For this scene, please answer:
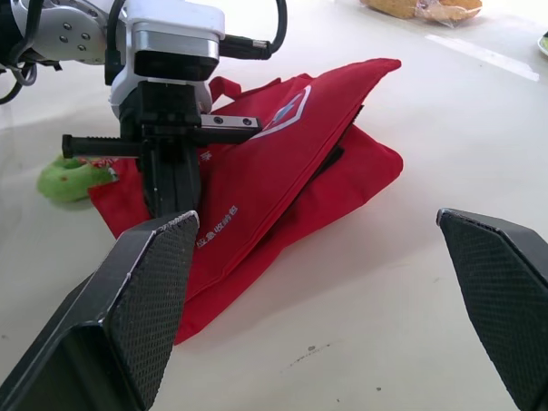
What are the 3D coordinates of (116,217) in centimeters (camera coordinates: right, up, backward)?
(-11.2, -0.8, -25.2)

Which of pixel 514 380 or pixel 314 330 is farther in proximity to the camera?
pixel 314 330

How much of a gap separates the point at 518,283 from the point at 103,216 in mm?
253

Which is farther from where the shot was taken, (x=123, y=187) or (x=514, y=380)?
(x=123, y=187)

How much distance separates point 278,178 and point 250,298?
0.240 ft

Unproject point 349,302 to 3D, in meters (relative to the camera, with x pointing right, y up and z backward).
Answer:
(0.044, -0.057, -0.205)

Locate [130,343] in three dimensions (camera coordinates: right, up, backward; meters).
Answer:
(-0.025, -0.024, -0.062)

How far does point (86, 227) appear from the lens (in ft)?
0.856

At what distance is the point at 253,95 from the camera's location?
292 mm

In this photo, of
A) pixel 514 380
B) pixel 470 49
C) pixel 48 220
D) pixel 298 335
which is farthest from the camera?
pixel 470 49

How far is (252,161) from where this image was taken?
0.697 ft

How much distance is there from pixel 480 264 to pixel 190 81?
0.186m

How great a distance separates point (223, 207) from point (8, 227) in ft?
0.581

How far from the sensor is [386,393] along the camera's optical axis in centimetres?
16.6

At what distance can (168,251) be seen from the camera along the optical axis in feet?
0.262

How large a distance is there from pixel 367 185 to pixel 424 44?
0.360 metres

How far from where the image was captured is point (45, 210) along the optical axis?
0.275 m

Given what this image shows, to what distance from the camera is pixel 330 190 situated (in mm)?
229

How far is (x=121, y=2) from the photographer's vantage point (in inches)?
9.31

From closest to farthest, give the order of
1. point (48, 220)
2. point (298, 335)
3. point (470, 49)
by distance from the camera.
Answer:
point (298, 335), point (48, 220), point (470, 49)

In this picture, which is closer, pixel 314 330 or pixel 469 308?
pixel 469 308

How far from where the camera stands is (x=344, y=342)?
18.8 centimetres

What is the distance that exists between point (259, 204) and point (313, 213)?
0.043m
